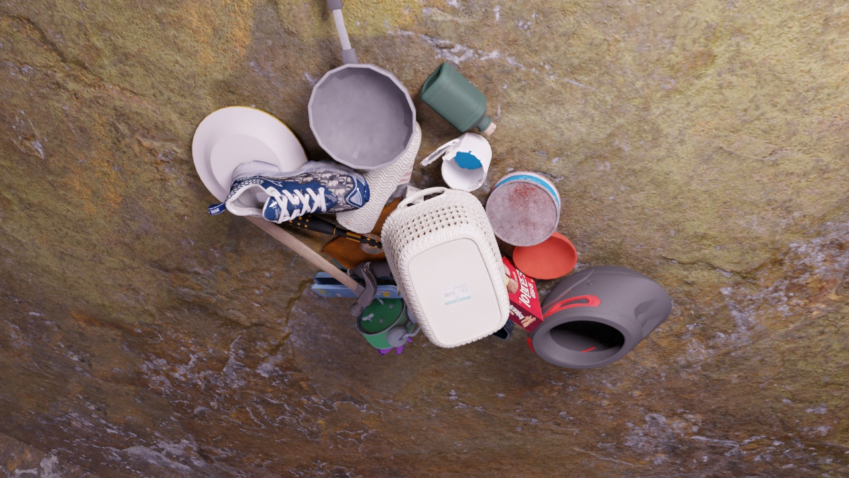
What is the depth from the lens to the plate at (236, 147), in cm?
113.6
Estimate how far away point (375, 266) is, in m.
1.254
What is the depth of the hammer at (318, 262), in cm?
126.0
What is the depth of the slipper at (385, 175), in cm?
110.0
